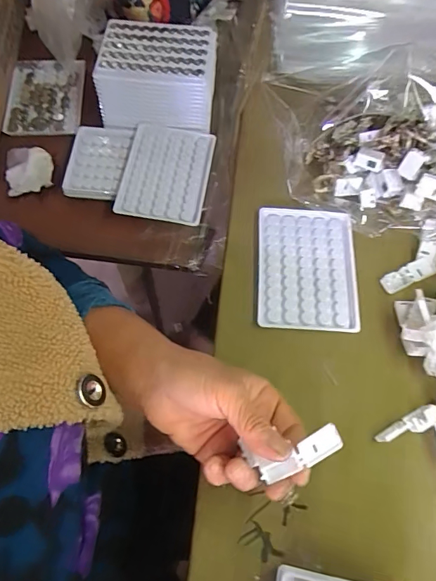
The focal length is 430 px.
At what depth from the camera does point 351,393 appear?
1.215 feet

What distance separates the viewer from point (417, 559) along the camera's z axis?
1.061 ft

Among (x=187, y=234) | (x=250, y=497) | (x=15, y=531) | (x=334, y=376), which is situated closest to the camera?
(x=15, y=531)

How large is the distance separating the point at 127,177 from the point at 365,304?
0.29 metres

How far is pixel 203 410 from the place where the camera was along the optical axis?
0.29m

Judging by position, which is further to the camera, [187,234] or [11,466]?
[187,234]

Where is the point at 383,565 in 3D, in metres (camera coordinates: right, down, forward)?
(0.125, 0.207, 0.321)

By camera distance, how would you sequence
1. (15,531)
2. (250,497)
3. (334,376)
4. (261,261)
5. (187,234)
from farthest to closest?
(187,234)
(261,261)
(334,376)
(250,497)
(15,531)

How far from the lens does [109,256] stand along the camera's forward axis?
1.549ft

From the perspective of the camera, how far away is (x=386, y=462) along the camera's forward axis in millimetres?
353

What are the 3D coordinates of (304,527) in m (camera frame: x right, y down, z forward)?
(0.067, 0.185, 0.332)

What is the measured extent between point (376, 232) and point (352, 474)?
22.4 centimetres

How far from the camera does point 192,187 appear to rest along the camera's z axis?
1.588 feet

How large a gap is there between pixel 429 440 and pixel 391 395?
0.148 ft

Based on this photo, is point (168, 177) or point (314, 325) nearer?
point (314, 325)

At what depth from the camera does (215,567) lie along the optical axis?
12.50 inches

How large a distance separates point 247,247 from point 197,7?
1.194 ft

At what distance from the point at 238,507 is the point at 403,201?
318 millimetres

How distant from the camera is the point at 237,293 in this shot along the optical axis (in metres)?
0.41

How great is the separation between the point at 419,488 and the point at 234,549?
0.516ft

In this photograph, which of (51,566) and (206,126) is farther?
(206,126)

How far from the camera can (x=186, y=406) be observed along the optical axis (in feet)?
0.98

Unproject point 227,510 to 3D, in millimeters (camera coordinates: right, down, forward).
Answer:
(7, 171, 332)
